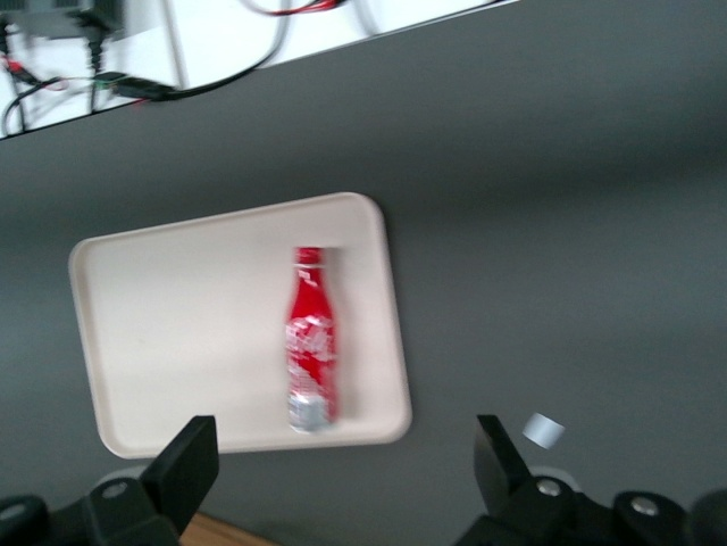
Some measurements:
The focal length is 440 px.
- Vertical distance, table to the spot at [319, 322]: 2.2 centimeters
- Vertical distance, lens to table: 46.8 centimeters
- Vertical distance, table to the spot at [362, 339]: 0.0 centimeters
